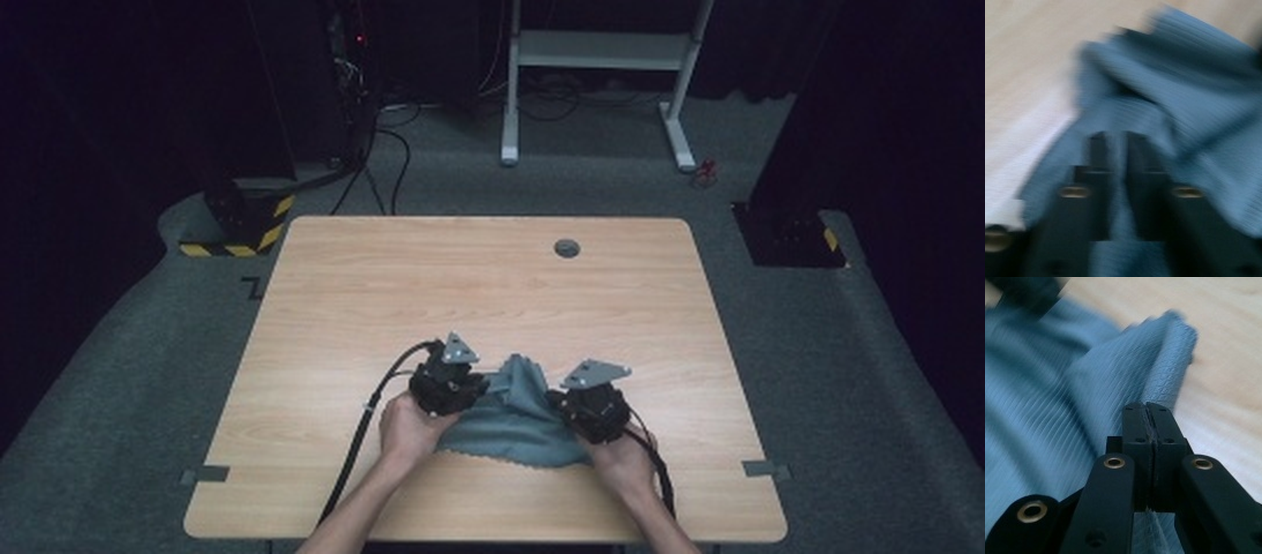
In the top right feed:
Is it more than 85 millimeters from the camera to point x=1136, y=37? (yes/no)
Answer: yes
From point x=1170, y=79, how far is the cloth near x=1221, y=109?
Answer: about 33 millimeters
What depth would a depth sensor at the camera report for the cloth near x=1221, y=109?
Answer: about 149 millimeters
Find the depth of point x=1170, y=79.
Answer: about 151 millimeters
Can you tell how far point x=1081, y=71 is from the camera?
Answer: about 170 millimeters
